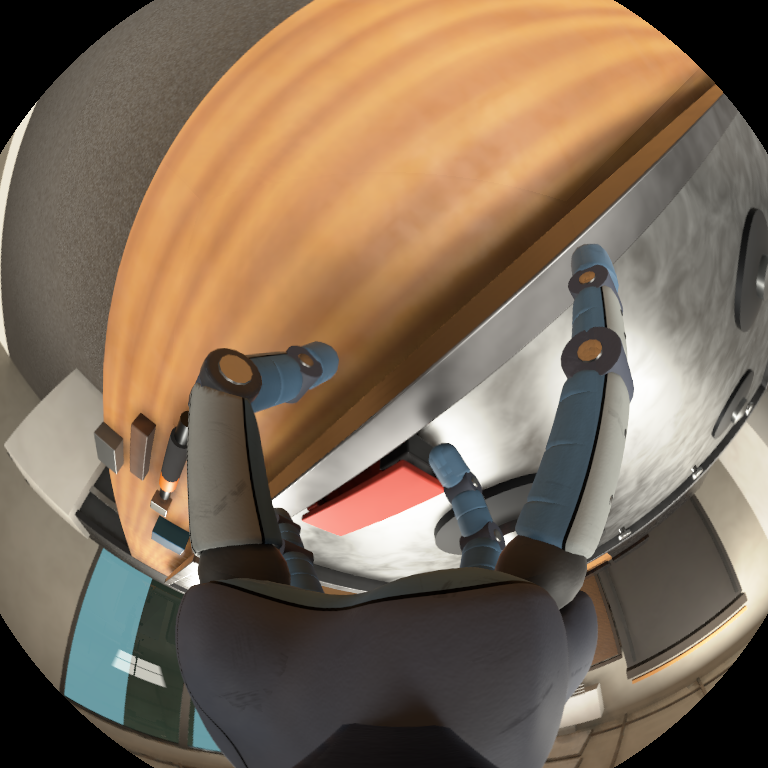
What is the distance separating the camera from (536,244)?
12.3 centimetres

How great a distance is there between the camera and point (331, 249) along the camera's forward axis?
17.4cm

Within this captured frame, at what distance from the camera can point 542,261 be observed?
11.0 cm

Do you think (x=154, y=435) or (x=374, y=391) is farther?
(x=154, y=435)

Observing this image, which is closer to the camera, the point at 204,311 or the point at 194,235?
the point at 194,235

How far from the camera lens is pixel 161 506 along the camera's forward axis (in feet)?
1.035

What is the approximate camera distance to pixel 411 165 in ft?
0.461

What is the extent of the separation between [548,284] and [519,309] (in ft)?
0.069

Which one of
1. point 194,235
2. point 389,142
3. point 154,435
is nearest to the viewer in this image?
point 389,142

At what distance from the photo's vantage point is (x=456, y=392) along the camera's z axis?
147 millimetres

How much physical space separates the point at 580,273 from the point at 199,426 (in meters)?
0.120

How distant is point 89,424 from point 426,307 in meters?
2.395

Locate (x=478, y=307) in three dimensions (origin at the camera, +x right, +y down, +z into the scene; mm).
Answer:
(51, -41, 135)

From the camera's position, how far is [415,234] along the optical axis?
169 mm

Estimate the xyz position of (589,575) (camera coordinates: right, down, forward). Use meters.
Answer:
(2.136, 1.991, 1.710)

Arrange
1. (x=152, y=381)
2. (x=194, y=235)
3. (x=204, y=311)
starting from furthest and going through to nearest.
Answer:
1. (x=152, y=381)
2. (x=204, y=311)
3. (x=194, y=235)

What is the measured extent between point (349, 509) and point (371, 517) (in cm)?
2.3

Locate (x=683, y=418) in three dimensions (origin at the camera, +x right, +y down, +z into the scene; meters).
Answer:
(0.467, 0.054, 0.229)

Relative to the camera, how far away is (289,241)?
0.168 meters

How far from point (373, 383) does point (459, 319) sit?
11.3cm

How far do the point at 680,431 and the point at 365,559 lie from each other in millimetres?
571

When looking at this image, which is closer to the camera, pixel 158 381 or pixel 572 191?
pixel 572 191

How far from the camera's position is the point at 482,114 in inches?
4.46
